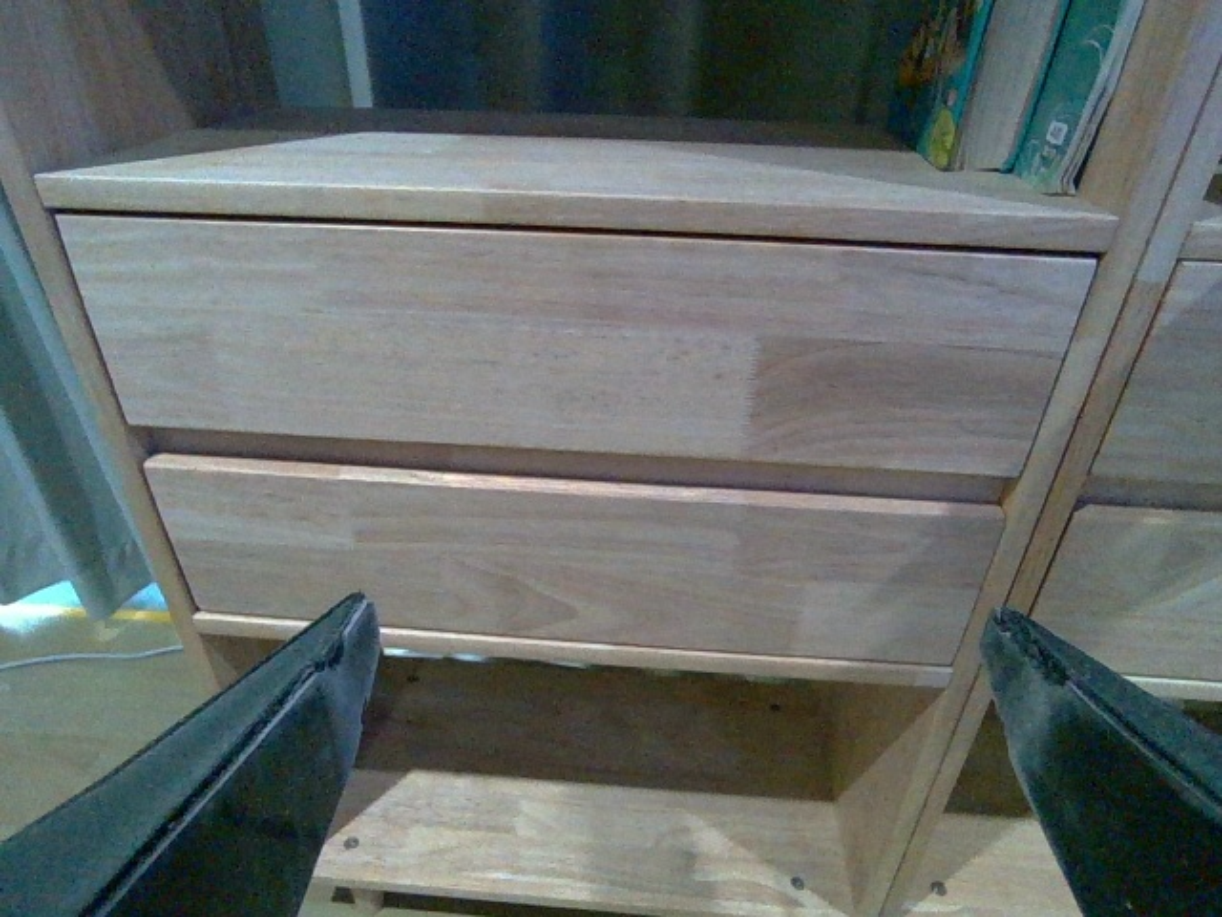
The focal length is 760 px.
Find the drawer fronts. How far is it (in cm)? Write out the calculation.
Location: (573, 335)
Opposite edges: (94, 328), (1054, 375)
Span in the image = sqrt((1054 - 94)**2 + (375 - 328)**2) = 961 px
Actual span ~ 55.1 cm
Depth = focal length * actual span / span in the image = 760 * 55.1 / 961 = 43.6 cm
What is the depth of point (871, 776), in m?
0.71
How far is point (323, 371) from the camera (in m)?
0.45
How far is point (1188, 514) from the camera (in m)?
0.46
